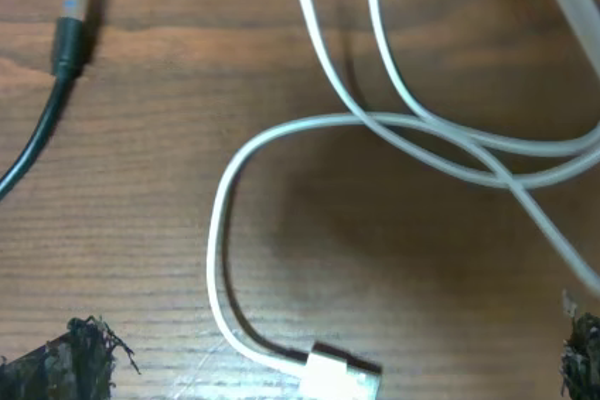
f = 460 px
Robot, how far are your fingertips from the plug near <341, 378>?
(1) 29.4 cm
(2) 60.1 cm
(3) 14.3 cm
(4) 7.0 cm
4

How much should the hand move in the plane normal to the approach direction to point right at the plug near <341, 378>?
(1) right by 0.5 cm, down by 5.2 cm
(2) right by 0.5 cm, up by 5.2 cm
1

